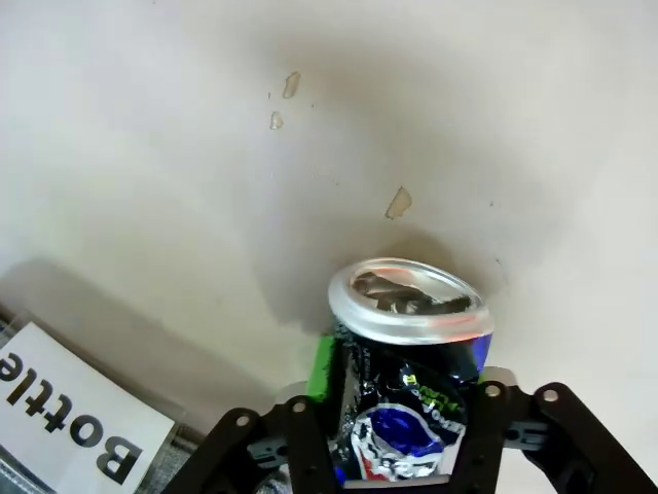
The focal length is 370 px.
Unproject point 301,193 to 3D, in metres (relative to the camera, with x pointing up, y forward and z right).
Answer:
(0.022, 0.138, -0.010)

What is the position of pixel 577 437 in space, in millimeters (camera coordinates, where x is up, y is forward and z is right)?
(-47, 72, 64)

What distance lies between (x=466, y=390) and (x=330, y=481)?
0.054m

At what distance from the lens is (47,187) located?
0.476 feet

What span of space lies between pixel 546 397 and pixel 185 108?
15.9 cm

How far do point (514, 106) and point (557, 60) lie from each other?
2.9 centimetres

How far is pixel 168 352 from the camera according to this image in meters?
0.168

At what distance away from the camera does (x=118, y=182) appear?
14.2cm

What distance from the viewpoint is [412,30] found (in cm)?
11.5

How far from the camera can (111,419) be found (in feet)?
0.507

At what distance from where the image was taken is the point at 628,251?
0.133 m

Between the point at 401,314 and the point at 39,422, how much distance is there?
17.9 cm

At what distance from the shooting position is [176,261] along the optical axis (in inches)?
5.97

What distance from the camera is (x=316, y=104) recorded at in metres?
0.127

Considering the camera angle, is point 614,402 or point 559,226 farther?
point 614,402

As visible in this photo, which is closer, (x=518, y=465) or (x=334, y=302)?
(x=334, y=302)

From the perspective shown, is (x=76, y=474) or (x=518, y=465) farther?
(x=518, y=465)

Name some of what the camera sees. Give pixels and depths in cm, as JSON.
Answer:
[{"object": "dark can", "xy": [411, 382], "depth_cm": 10.7}]
